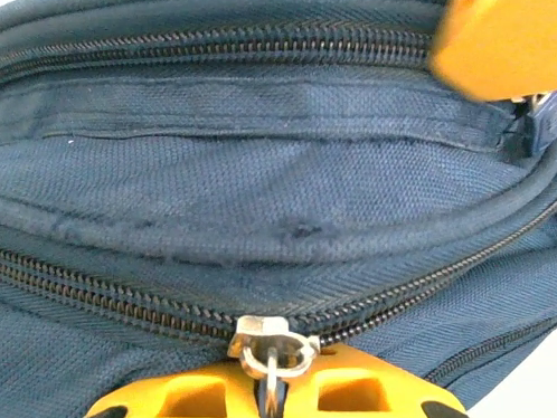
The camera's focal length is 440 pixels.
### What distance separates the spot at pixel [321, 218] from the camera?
2.9 inches

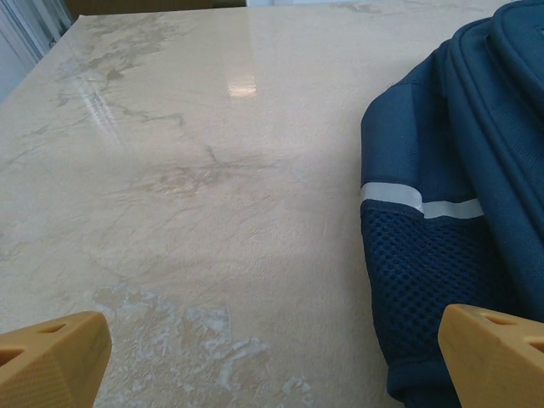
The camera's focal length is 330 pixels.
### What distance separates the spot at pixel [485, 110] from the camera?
5.6 inches

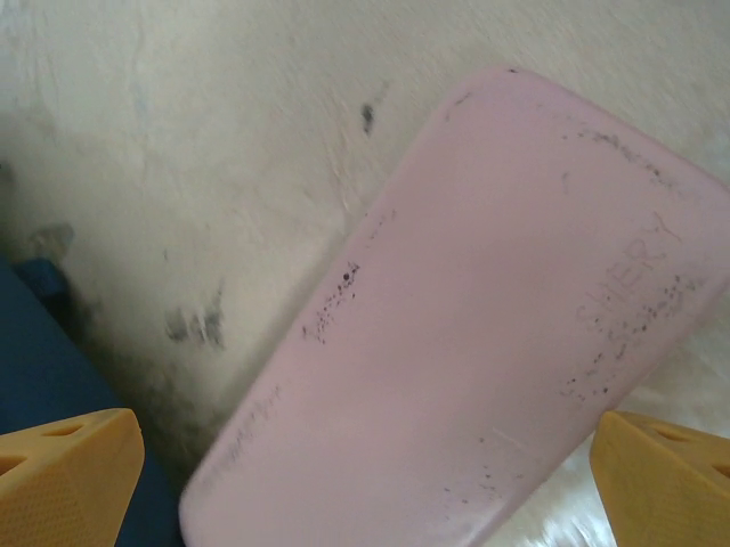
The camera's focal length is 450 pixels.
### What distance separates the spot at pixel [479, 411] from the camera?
4.3 inches

